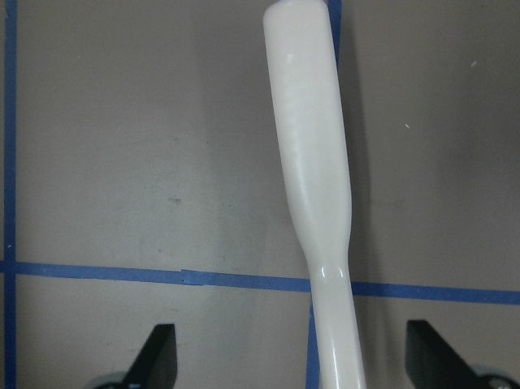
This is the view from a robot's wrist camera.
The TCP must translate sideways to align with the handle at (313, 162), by 1.6 centimetres right.
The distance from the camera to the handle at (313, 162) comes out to 21.1 centimetres.
